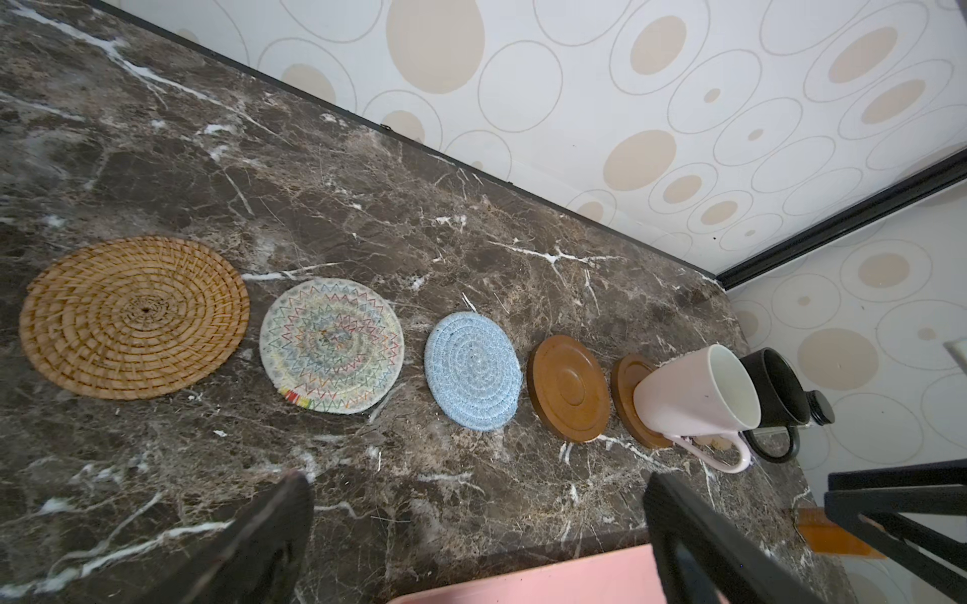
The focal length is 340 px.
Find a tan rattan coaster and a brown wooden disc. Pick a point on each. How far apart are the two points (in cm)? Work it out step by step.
Tan rattan coaster: pixel (136, 311), depth ≈ 21.6 cm
Brown wooden disc: pixel (565, 376), depth ≈ 37.6 cm
Offset across the image ≈ 32.2 cm
Depth offset = 37.6 - 21.6 = 16.0 cm
Straight-line distance = sqrt(offset across the image^2 + depth offset^2) = sqrt(32.2^2 + 16.0^2) = 36.0 cm
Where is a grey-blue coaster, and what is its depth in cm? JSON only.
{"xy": [475, 378], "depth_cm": 31.8}
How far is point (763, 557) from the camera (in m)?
0.064
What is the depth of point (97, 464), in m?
0.184
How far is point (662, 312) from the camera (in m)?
0.554
